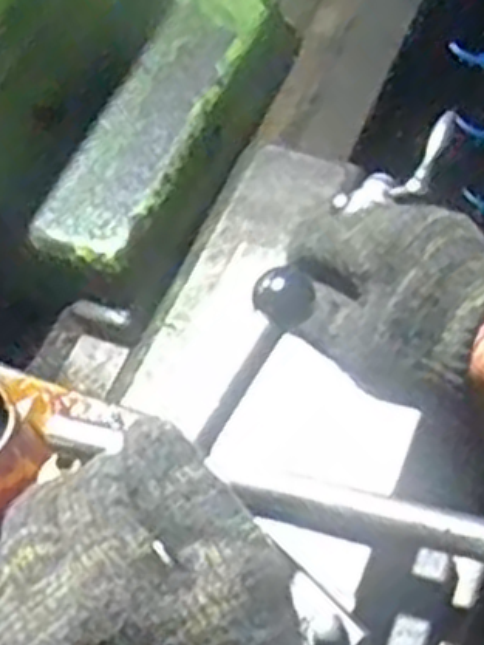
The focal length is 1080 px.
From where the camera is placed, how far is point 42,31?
721 millimetres

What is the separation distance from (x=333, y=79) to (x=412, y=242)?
38.6 cm

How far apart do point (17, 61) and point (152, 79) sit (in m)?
0.140

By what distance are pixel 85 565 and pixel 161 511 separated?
0.101 ft

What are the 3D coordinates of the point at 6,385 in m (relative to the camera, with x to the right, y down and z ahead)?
(-0.144, 0.038, 0.692)

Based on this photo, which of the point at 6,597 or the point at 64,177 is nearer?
the point at 6,597

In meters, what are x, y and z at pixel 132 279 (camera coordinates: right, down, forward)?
(-0.076, -0.031, 0.768)

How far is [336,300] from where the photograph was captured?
58.1cm

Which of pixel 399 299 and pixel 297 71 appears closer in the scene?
pixel 399 299

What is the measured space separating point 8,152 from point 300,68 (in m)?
0.300

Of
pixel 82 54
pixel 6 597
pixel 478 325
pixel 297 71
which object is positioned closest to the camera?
pixel 6 597

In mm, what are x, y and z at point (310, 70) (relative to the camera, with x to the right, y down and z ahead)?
(59, -220, 925)

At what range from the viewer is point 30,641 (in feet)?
1.161

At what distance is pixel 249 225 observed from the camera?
0.793 metres

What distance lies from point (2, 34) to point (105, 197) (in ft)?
0.465

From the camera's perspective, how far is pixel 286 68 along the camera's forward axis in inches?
36.31

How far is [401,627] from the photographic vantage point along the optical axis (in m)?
0.572

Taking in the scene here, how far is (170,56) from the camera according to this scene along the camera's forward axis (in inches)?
32.58

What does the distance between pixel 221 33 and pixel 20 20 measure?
0.197 metres

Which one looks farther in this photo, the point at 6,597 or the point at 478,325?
the point at 478,325

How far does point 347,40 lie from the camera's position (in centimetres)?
93.1

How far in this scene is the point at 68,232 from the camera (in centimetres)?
75.8

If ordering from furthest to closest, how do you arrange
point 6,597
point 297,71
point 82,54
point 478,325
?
point 297,71 → point 82,54 → point 478,325 → point 6,597
